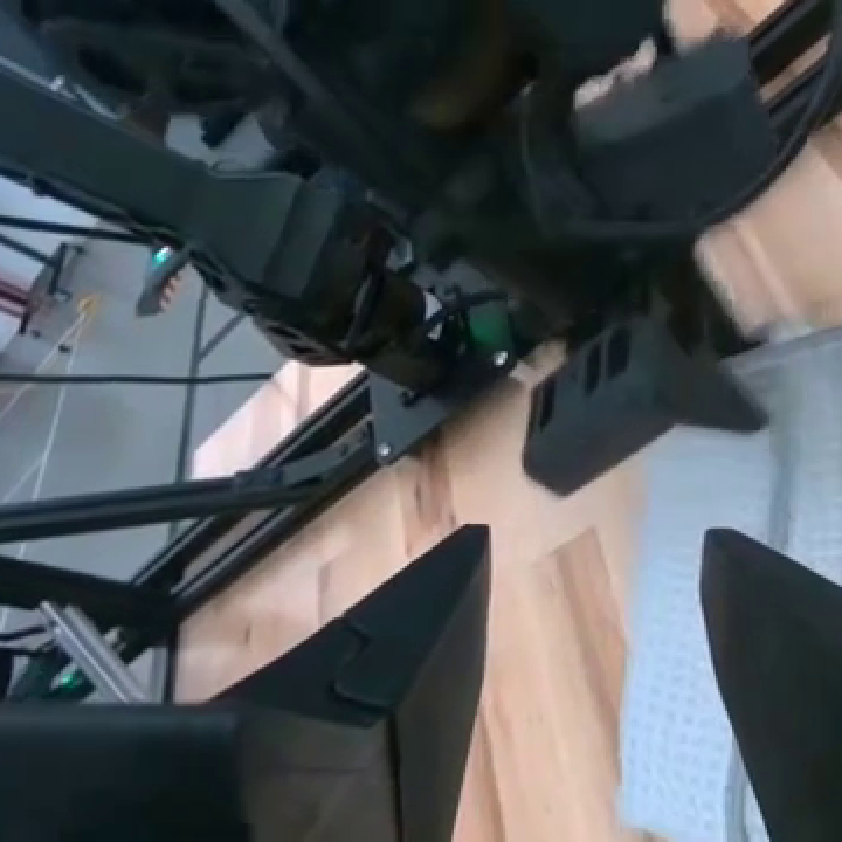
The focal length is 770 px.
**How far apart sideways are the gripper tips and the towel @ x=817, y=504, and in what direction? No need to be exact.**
right by 0.10 m

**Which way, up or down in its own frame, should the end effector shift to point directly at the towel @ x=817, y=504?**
down

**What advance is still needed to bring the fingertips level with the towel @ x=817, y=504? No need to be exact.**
~0.18 m

